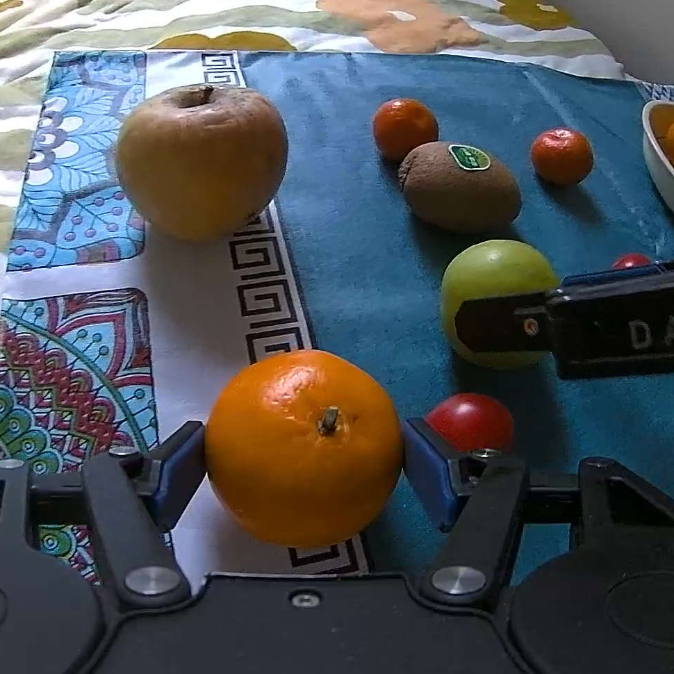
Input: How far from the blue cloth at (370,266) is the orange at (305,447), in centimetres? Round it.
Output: 13 centimetres
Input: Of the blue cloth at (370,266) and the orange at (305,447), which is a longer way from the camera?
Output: the blue cloth
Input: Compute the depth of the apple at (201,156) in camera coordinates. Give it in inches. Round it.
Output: 7 inches
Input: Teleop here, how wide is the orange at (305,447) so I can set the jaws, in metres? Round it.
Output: 0.05 metres
